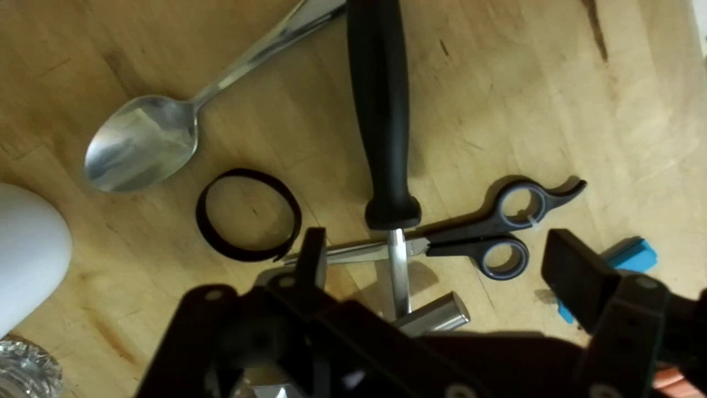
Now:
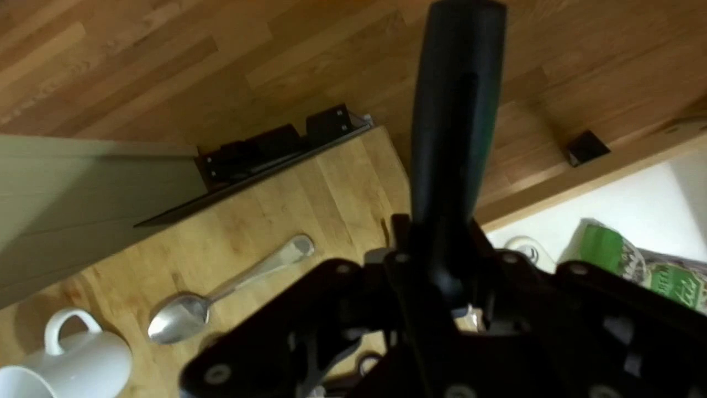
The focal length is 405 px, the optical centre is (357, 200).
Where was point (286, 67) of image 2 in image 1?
out of view
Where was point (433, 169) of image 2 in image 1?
moved
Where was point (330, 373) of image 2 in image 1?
[437, 212]
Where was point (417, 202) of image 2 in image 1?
moved
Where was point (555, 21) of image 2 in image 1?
out of view
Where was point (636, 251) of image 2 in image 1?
out of view
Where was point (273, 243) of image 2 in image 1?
out of view
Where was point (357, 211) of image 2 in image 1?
out of view
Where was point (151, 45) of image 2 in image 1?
out of view
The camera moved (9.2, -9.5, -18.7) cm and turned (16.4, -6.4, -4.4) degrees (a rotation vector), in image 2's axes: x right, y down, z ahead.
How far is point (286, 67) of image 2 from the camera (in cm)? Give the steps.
Match in image 1: out of view, so can't triangulate
Depth ~ 133.8 cm
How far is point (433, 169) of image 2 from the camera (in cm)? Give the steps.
Match in image 1: it moved, so can't triangulate
Depth ~ 13.1 cm
